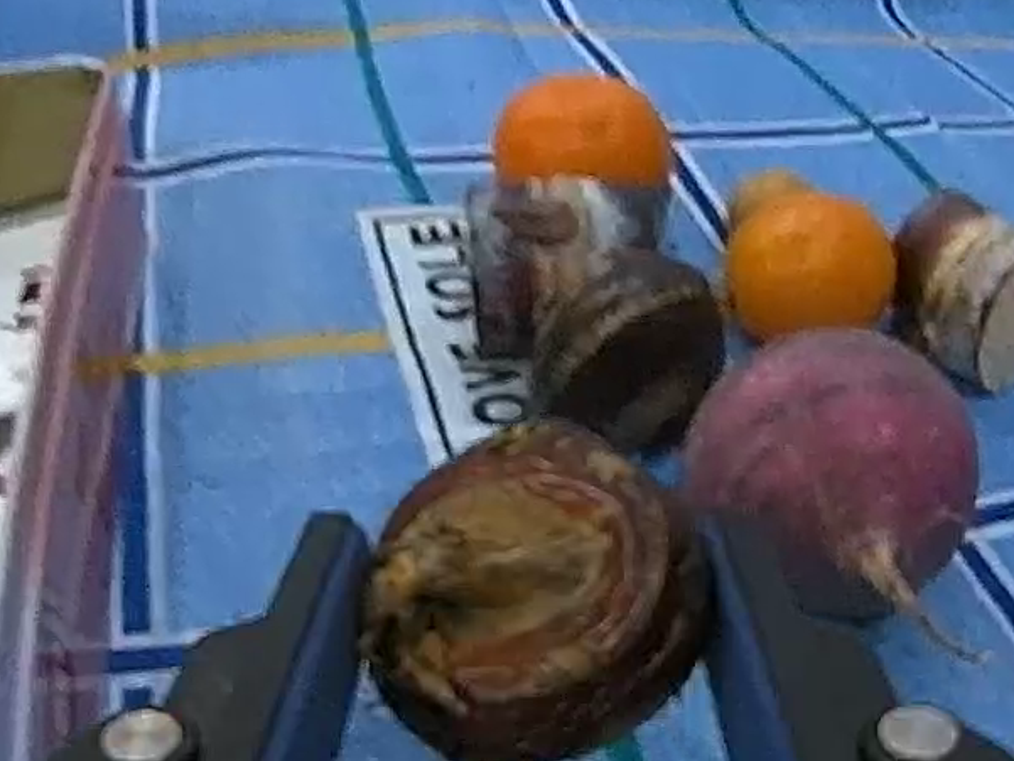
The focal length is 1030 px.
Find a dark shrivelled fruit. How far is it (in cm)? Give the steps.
Pixel: (537, 593)
Opposite edges: (382, 692), (679, 511)
Size in the image = √((679 − 382)² + (692 − 511)²) = 348 px
Physical size ≈ 3.7 cm
Distance from the camera = focal length × physical size ÷ size in the image = 1030 × 3.7 ÷ 348 = 11.0 cm
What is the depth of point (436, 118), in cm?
31.9
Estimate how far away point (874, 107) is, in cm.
34.4
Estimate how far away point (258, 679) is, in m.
0.086
